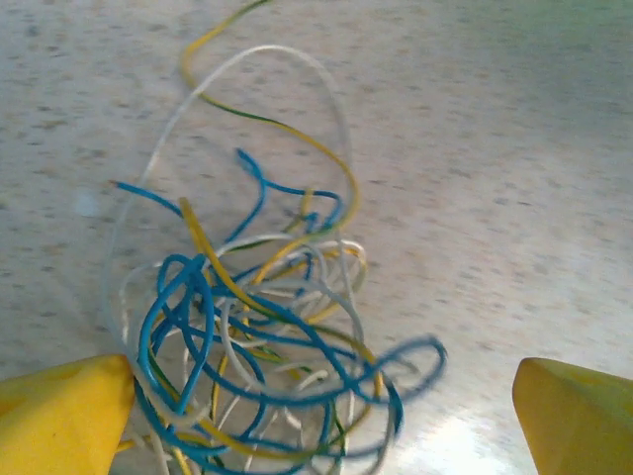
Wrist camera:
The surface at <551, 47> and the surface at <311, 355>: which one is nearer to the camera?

the surface at <311, 355>

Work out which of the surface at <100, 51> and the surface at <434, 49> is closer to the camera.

the surface at <100, 51>

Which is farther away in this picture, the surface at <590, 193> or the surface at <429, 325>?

the surface at <590, 193>

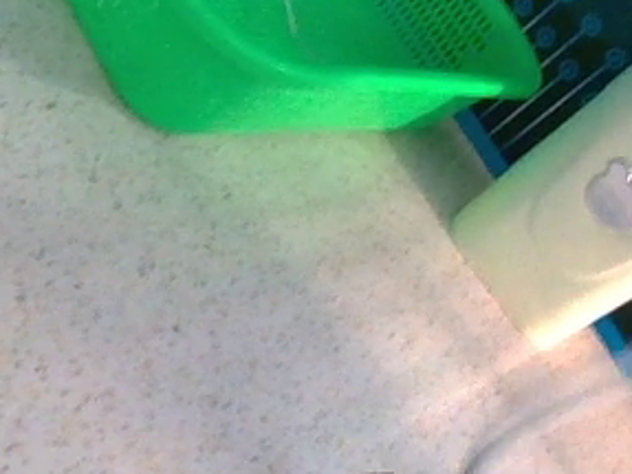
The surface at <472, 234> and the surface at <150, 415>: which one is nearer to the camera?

the surface at <150, 415>

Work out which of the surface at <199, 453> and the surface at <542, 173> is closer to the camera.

the surface at <199, 453>

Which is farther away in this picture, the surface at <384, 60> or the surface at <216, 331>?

the surface at <384, 60>

